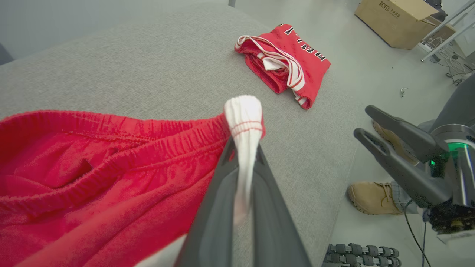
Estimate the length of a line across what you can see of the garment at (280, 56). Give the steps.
Real size: about 15.1 cm
Endpoints: (258, 36), (317, 91)
Size in the image = sqrt((317 - 258)^2 + (91 - 36)^2) = 81 px
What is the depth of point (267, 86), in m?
0.316
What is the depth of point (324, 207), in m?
0.243
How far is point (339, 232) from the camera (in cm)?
57.1
